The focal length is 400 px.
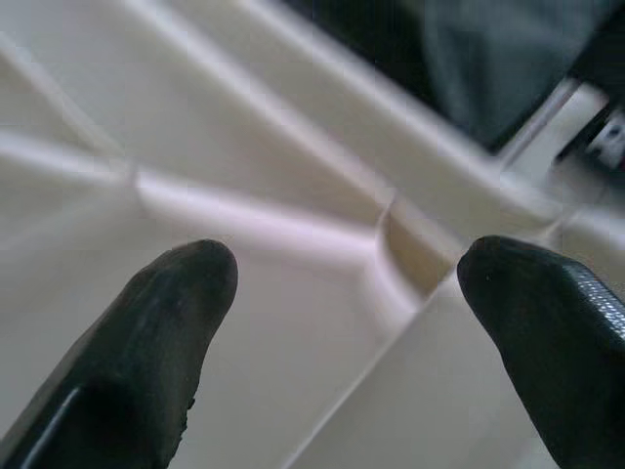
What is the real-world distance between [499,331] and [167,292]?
68 mm

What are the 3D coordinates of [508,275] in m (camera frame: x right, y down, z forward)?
(0.038, 0.008, 0.079)

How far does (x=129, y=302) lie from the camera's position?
0.214 feet

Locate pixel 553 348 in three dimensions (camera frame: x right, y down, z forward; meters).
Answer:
(0.040, 0.019, 0.067)

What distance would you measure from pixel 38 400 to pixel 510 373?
0.283 feet

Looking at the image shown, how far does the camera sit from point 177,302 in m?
0.069

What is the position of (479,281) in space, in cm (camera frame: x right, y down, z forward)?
(3.7, 1.1, 9.0)

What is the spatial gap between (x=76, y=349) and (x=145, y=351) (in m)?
0.011

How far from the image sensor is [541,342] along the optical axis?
0.229 feet

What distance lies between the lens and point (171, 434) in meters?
0.067

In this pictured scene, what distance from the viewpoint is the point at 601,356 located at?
0.057 metres

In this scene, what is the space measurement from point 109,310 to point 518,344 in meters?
0.077

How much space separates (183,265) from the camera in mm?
78

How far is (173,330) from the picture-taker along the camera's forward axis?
6.7 centimetres

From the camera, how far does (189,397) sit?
0.265 ft

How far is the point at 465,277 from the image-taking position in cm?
9.8
